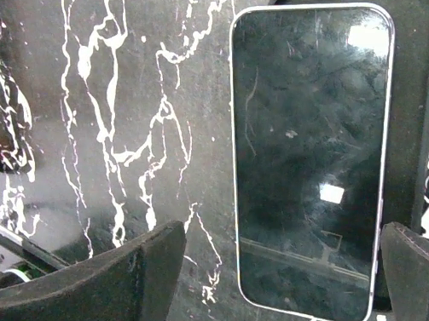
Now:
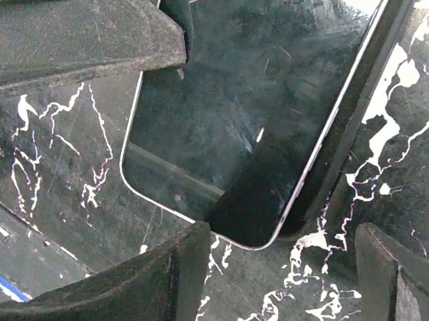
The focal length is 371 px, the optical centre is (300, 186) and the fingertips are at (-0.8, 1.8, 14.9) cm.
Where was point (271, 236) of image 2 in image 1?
[367, 311]
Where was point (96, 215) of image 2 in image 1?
[215, 309]
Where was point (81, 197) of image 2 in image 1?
[202, 296]
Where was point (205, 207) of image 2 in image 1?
[310, 302]
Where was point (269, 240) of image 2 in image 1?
[366, 315]
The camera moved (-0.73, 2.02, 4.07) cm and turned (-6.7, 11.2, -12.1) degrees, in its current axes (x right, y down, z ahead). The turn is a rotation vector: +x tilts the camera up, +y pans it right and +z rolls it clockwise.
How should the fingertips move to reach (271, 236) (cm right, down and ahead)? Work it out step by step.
Match in image 1: (367, 311)
Lens distortion: small
Corrected for the turn = (367, 311) rotated by (6.7, -11.2, 12.1) degrees = (271, 267)
Disparity in y = 267 − 236 = 31 px
Pixels from centre = 267 − 186 = 81 px
Depth = (focal length × move down − pixels from centre × move ahead) / disparity = (371 × 2.02 − 81 × 4.07) / 31 = (749.42 − 329.67) / 31 = 419.75 / 31 = 13.5 cm
Right of the camera = (x − centre x) × depth / focal length = (271 − 300) × 13.5 / 371 = -1.1 cm
Down from the camera = (y − centre y) × depth / focal length = (236 − 186) × 13.5 / 371 = 1.8 cm
Offset = (right, down, depth) − fingertips = (-1.1, 1.8, 13.5) − (-0.8, 1.8, 14.9) = (-0.3, 0.0, -1.4) cm
Between the fingers? maybe
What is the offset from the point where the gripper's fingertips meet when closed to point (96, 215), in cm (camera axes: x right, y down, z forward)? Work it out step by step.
Match in image 1: (215, 309)
Lens distortion: small
Corrected for the turn = (215, 309) rotated by (6.7, -11.2, 12.1) degrees = (117, 241)
Disparity in y = 241 − 215 = 26 px
Pixels from centre = 241 − 186 = 55 px
Depth = (focal length × move down − pixels from centre × move ahead) / disparity = (371 × 2.02 − 55 × 4.07) / 26 = (749.42 − 223.85) / 26 = 525.57 / 26 = 20.2 cm
Right of the camera = (x − centre x) × depth / focal length = (96 − 300) × 20.2 / 371 = -11.1 cm
Down from the camera = (y − centre y) × depth / focal length = (215 − 186) × 20.2 / 371 = 1.6 cm
Offset = (right, down, depth) − fingertips = (-11.1, 1.6, 20.2) − (-0.8, 1.8, 14.9) = (-10.3, -0.2, 5.3) cm
Between the fingers? no
